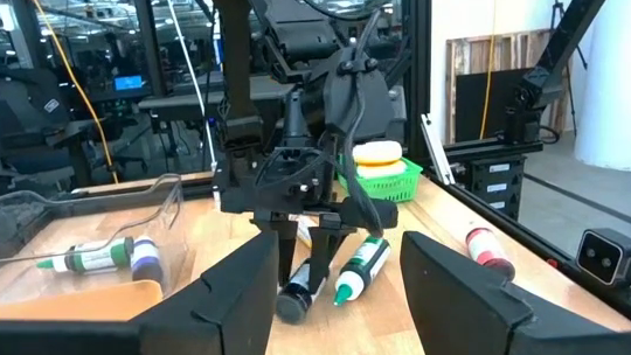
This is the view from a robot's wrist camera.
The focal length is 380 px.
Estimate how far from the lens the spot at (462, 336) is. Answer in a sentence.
The depth of the spot at (462, 336) is 7.3 cm.
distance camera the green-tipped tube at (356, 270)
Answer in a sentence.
The green-tipped tube at (356, 270) appears at a camera distance of 40.7 cm.
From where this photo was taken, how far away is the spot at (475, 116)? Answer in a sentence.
The z-distance from the camera to the spot at (475, 116) is 343.4 cm.
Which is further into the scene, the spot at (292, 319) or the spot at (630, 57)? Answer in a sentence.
As for the spot at (292, 319) and the spot at (630, 57), the farther away is the spot at (630, 57).
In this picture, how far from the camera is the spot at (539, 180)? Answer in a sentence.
The spot at (539, 180) sits 270.7 cm from the camera.
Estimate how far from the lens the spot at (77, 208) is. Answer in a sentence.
The photo places the spot at (77, 208) at a depth of 70.3 cm.
